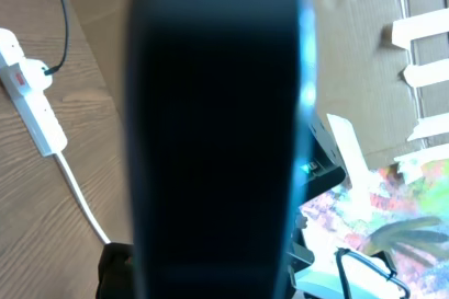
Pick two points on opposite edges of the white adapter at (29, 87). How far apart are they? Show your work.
True span: about 7.0 cm
Opposite edges: (11, 98), (50, 77)
Span in the image = sqrt((50 - 11)^2 + (98 - 77)^2) = 44 px
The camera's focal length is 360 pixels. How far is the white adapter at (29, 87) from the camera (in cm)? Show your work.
Distance = focal length * true span / span in the image = 360 * 7.0 / 44 = 57.3 cm
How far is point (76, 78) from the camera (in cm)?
79.4
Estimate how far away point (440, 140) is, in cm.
92.5
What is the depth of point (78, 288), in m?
0.59
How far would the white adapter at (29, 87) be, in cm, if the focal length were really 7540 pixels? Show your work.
Distance = focal length * true span / span in the image = 7540 * 7.0 / 44 = 1199.5 cm
